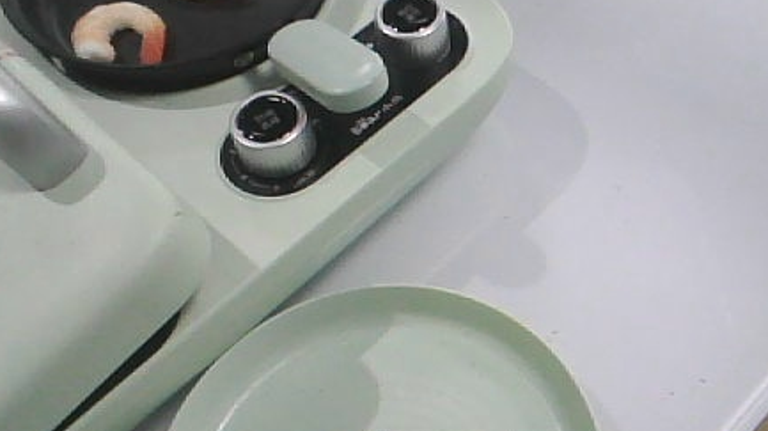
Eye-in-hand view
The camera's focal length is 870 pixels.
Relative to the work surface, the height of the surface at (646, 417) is 0.0 cm.
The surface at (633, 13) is 0.0 cm above the work surface.
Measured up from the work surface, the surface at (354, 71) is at 10.2 cm.
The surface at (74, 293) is 10.5 cm above the work surface.
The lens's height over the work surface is 36.0 cm.
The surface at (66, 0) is 5.2 cm above the work surface.
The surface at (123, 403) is 5.0 cm above the work surface.
